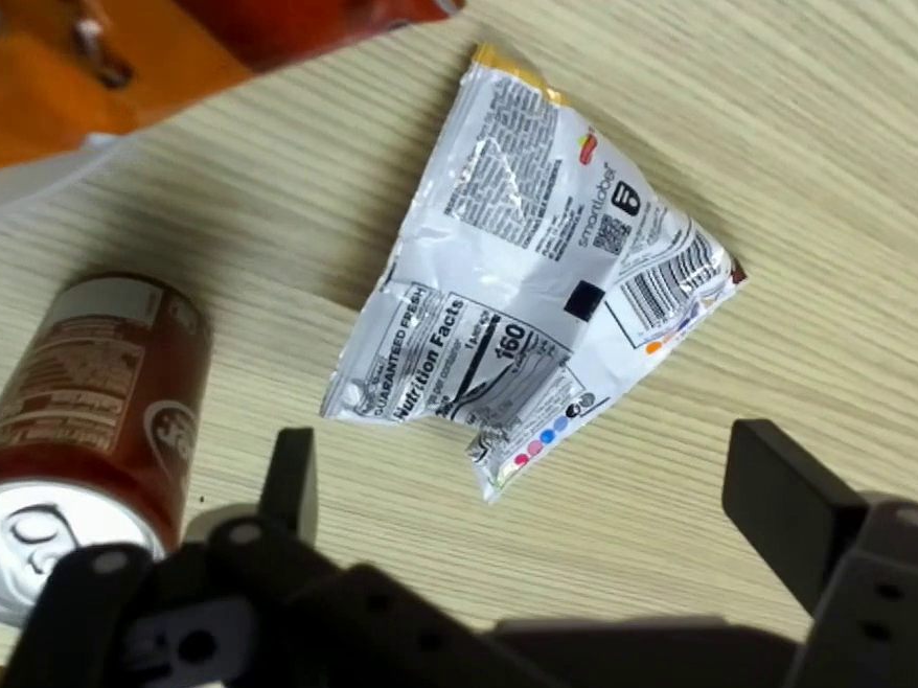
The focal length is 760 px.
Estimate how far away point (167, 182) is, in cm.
24.2
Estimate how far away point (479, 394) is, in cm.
24.9
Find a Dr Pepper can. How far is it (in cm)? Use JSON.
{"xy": [94, 388], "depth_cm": 19.9}
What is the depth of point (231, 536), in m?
0.111
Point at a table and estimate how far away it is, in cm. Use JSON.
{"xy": [904, 157], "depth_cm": 25.8}
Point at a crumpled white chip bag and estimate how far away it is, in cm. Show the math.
Pixel: (538, 262)
Opposite edges: (363, 423), (620, 152)
Size in the image = √((620 − 363)² + (423 − 152)²) = 373 px
Actual size ≈ 11.7 cm
Depth = focal length × actual size ÷ size in the image = 760 × 11.7 ÷ 373 = 23.8 cm
